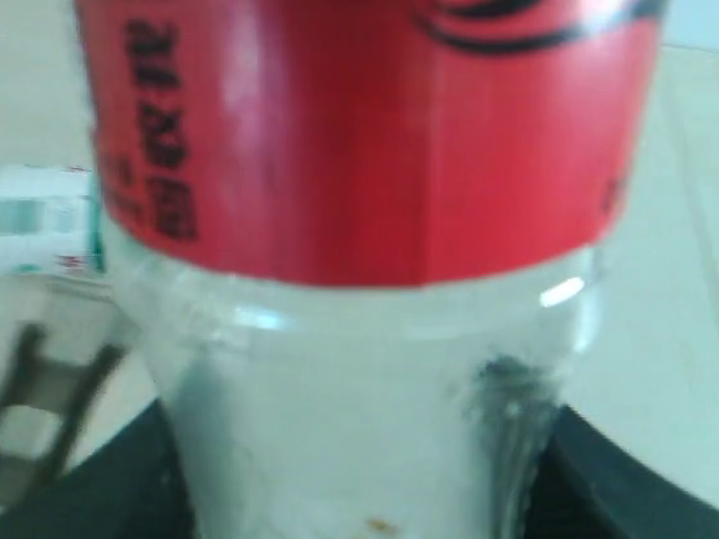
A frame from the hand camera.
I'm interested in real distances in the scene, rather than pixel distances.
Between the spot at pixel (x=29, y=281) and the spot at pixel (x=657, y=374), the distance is 15.6in.
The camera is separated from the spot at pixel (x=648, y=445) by 16.8in.
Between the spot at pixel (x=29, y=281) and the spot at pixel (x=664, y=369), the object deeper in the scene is the spot at pixel (x=664, y=369).
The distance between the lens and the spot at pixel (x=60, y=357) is 12.9in.
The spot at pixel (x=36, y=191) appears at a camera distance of 13.2in.
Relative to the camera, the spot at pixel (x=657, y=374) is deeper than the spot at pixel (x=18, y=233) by 4.7in.
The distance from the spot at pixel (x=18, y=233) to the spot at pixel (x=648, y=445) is 15.7in.
